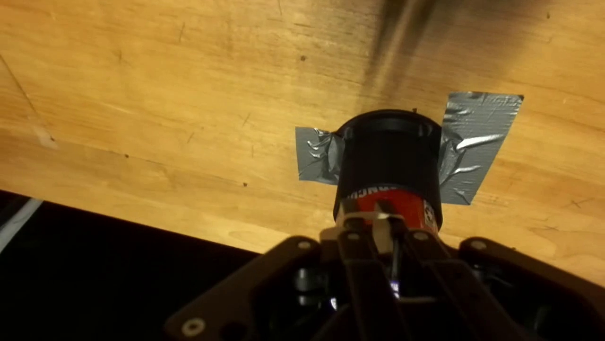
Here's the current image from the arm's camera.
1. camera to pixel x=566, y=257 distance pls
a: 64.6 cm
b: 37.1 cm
b
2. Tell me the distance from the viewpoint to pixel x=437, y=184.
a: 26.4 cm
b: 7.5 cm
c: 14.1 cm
a
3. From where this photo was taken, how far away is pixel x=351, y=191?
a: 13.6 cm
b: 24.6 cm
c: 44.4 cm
b
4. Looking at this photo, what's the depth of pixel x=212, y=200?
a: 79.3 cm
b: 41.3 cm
b
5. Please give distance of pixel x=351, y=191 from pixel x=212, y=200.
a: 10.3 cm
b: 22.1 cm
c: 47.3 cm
b
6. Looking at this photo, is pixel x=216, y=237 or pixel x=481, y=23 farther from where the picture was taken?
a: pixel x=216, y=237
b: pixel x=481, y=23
a
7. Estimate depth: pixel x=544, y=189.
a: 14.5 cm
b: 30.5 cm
b
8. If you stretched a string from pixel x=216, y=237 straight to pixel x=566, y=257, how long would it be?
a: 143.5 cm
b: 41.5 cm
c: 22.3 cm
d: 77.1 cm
b
